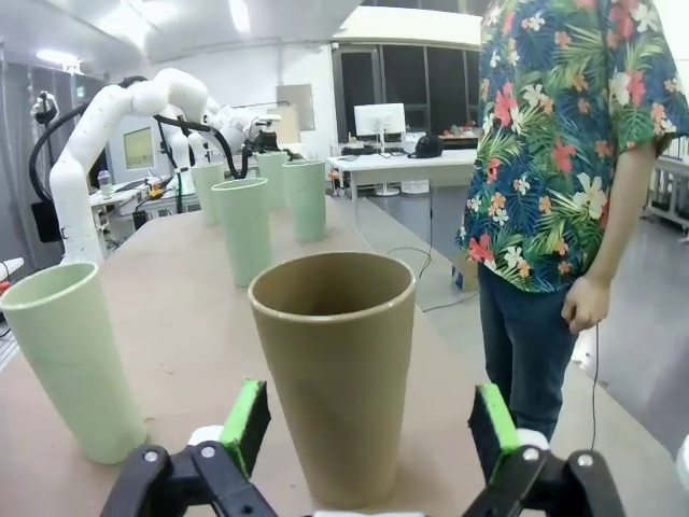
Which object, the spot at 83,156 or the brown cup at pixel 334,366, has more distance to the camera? The spot at 83,156.
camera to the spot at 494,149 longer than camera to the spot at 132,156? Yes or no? No.
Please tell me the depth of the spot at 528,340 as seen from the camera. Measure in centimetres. Approx. 73.5cm.
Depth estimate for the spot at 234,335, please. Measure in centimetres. Approx. 47.0cm.
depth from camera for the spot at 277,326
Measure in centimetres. Approx. 17.3cm.
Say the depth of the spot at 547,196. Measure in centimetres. Approx. 59.2cm.
